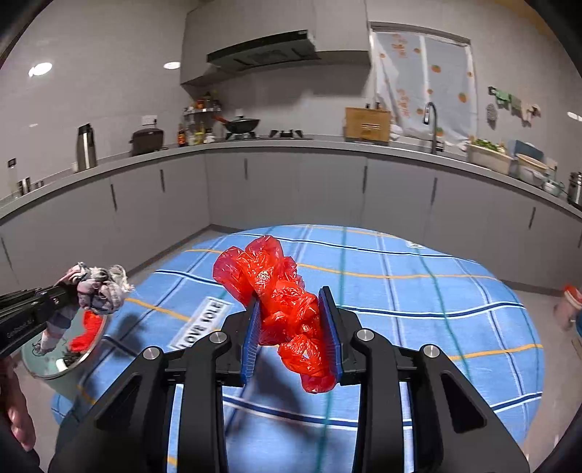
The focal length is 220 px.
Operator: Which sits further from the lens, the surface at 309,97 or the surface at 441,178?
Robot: the surface at 309,97
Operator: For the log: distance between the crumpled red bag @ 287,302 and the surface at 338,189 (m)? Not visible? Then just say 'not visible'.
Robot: 1.32m
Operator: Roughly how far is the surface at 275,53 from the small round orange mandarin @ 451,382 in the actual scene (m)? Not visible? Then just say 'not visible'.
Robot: not visible
